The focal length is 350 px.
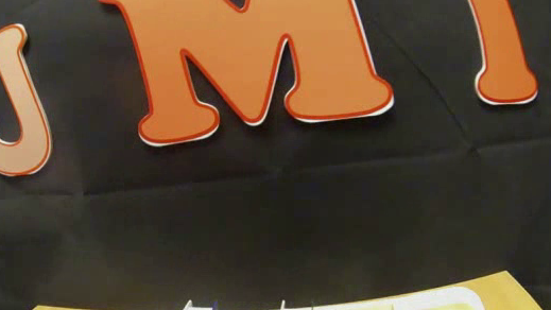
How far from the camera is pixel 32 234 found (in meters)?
0.494

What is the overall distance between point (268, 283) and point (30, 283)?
498 mm

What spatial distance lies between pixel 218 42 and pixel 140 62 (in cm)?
11.0

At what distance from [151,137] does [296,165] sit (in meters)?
0.210

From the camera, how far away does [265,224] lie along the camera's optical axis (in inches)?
20.35

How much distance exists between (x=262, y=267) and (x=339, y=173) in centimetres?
22.1

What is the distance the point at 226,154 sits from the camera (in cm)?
47.2

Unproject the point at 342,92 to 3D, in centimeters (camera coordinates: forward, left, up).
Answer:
(43.6, -9.2, 9.1)

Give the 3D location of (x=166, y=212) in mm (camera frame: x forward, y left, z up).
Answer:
(505, 170, -103)

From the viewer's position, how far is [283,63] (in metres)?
0.421

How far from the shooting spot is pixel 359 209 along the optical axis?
502 mm

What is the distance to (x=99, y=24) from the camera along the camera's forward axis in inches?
15.95

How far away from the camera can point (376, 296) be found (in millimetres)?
568

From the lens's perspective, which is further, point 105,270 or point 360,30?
point 105,270

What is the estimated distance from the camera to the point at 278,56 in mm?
413

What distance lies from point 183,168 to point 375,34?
1.150 feet

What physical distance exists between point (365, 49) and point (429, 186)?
23.8 centimetres

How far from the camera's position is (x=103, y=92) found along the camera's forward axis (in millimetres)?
437

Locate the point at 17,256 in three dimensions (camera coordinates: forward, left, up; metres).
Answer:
(0.497, 0.498, -0.226)
